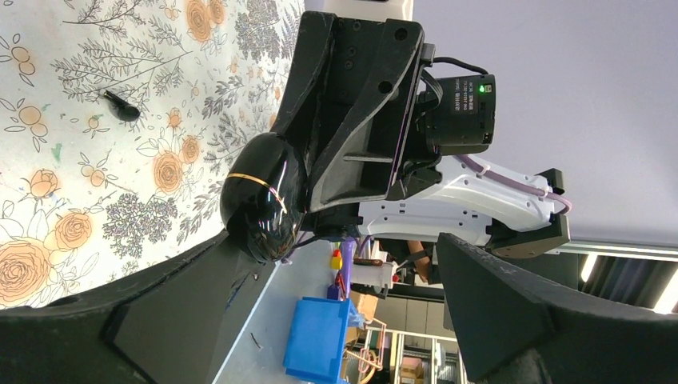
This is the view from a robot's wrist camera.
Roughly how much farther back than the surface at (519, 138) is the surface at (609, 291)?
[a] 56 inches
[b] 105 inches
[b] 105 inches
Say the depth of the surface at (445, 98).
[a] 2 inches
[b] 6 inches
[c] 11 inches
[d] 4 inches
[c] 11 inches
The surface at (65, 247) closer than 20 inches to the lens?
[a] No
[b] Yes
[b] Yes
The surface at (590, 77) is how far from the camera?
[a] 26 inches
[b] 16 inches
[a] 26 inches
